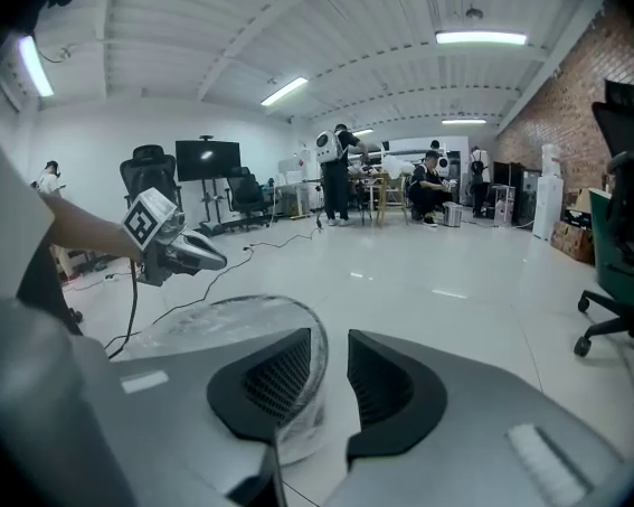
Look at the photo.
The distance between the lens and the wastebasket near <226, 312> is 0.3m.
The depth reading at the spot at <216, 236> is 2.7m.
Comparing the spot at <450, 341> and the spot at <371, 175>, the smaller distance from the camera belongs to the spot at <450, 341>.
